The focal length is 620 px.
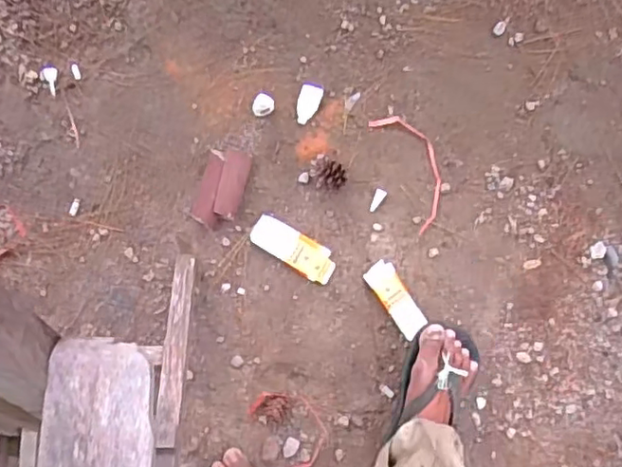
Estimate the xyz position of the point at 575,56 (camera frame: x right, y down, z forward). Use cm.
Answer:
(42.4, -28.4, 99.6)

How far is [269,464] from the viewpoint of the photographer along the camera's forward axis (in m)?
0.948

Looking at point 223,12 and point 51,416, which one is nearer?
point 51,416

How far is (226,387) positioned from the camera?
37.42 inches

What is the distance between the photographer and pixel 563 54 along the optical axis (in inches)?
39.22

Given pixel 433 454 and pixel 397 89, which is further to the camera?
pixel 397 89

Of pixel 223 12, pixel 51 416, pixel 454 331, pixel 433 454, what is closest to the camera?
pixel 51 416

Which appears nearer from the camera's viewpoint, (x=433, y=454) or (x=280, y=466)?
(x=433, y=454)

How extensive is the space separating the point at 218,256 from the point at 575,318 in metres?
0.576

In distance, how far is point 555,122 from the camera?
3.255ft

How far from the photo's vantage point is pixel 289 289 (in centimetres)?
95.4

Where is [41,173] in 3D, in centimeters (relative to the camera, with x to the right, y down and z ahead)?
(-40.0, -8.9, 92.2)

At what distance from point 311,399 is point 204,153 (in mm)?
410

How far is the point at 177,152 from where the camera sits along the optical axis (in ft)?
3.095

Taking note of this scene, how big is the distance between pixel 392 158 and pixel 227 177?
258mm

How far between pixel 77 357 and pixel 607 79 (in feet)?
3.110

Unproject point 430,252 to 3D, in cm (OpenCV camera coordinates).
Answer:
(18.8, 2.9, 97.2)

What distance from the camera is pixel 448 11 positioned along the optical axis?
98.3 cm

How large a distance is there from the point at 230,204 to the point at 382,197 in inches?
9.17

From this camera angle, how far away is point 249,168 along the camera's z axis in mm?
937

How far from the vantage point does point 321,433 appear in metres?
0.960

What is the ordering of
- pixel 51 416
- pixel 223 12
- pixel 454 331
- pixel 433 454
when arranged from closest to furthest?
1. pixel 51 416
2. pixel 433 454
3. pixel 454 331
4. pixel 223 12

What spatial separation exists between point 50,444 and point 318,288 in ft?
2.110
